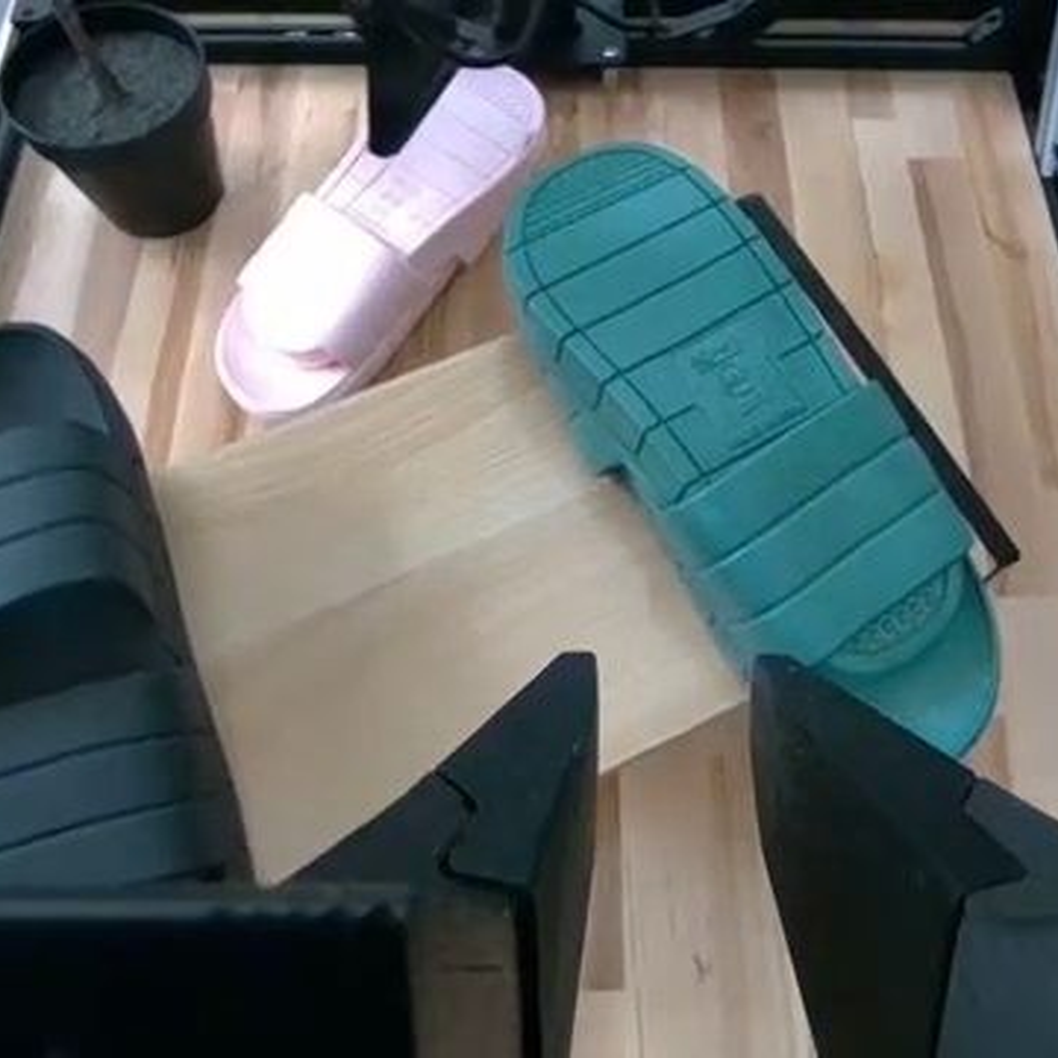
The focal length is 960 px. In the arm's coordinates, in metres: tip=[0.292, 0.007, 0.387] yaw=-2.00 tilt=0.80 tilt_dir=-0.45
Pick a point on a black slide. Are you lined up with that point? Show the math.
Black slide: at (27, 636)
Spot straight below the gripper: (611, 925)
Gap right in the image ≈ -0.191 m
Gap up in the image ≈ 0.072 m
Image right, in the arm's axes = (cos(yaw), sin(yaw)) = (cos(-2.00), sin(-2.00)) = (-0.416, -0.909)
Image up, in the arm's axes = (-sin(yaw), cos(yaw)) = (0.909, -0.416)
Move = gap right · image right + gap up · image up = -0.191 · (-0.416, -0.909) + 0.072 · (0.909, -0.416) = (0.145, 0.144) m
New position = tip + move = (0.292, 0.007) + (0.145, 0.144) = (0.437, 0.151) m
Distance to move = √(0.145² + 0.144²) = 0.204 m
Lined up (within 0.02 m)? 0.204 ≥ 0.02, so no
